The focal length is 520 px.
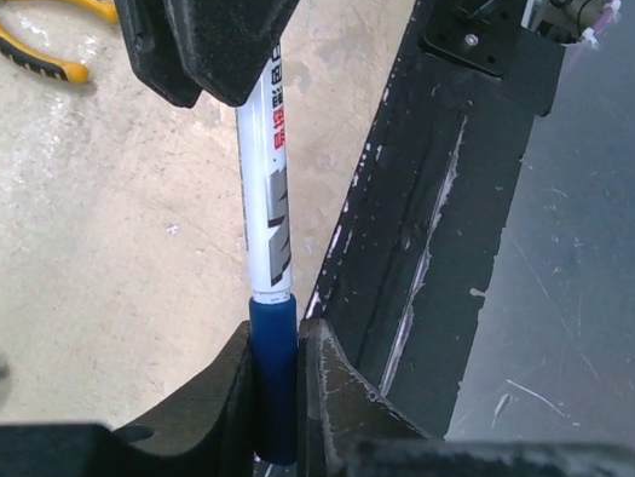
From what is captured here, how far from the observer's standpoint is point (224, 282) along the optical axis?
32.6cm

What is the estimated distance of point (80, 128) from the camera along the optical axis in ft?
1.072

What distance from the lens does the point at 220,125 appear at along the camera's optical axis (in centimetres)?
34.5

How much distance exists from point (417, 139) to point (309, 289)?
131mm

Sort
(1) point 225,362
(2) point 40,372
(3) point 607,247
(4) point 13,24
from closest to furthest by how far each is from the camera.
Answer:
1. (1) point 225,362
2. (2) point 40,372
3. (4) point 13,24
4. (3) point 607,247

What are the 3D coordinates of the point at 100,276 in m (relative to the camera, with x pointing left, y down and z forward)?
(0.131, 0.023, 0.313)

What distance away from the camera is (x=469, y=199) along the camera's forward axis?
36.2cm

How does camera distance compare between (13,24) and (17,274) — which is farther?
(13,24)

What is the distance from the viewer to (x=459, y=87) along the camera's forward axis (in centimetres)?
37.9

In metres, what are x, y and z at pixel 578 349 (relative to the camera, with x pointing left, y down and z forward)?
(-0.181, 0.076, 0.356)

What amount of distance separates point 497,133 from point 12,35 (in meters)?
0.328

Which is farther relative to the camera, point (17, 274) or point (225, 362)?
point (17, 274)

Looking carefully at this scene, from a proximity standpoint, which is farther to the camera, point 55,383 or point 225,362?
point 55,383

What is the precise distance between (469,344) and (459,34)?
0.729ft

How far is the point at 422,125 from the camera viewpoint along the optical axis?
36.9 centimetres

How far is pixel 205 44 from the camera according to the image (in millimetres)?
85

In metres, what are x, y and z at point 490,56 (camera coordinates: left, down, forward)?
(-0.128, -0.134, 0.382)

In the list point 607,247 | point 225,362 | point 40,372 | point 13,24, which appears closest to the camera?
point 225,362

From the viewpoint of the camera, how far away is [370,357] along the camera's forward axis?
0.331 meters

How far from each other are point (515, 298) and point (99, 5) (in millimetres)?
335

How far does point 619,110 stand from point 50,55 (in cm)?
41.3

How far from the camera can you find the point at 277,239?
0.352 feet

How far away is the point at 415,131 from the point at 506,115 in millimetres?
72
